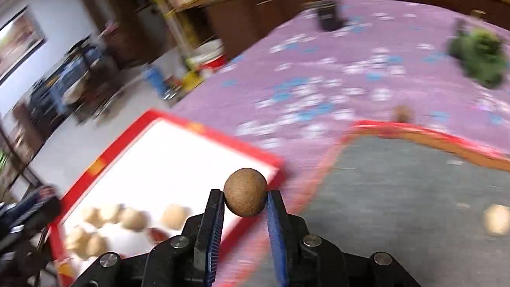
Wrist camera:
<question>how far is it the tray @ (x=175, y=163) to the round brown fruit @ (x=245, y=192)
Reply in plain English.</question>
<answer>Somewhere around 7.9 inches.</answer>
<question>Does the round brown fruit surpass 0.4 inches in width? Reply YES or NO.</question>
<answer>YES</answer>
<question>Work out how far the grey mat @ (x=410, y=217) is from the camera's viewpoint. Reply in plain English.</question>
<answer>About 6.0 inches.</answer>
<question>depth of the round brown fruit
Reply in plain English.</question>
<answer>Depth: 4.4 inches.</answer>
<question>Give me the depth of the tray. Reply in plain English.</question>
<answer>11.6 inches from the camera.</answer>
